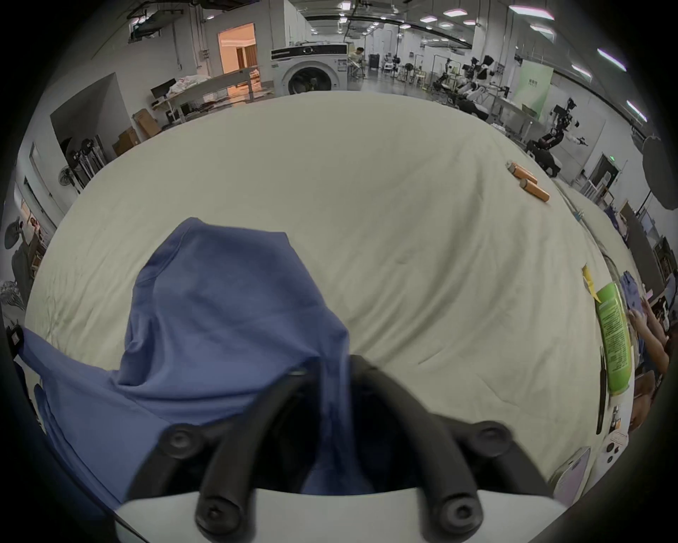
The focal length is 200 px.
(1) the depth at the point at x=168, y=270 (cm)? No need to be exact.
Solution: It's about 10 cm away.
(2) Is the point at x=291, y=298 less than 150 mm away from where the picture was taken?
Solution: Yes
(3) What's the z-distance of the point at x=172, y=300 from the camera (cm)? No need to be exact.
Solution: It's roughly 9 cm from the lens.
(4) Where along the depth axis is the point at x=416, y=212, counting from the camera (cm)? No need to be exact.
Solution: It's 17 cm away.
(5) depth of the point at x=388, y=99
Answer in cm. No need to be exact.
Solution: It's 46 cm away.
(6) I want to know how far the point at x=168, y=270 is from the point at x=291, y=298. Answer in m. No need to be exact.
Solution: roughly 0.09 m
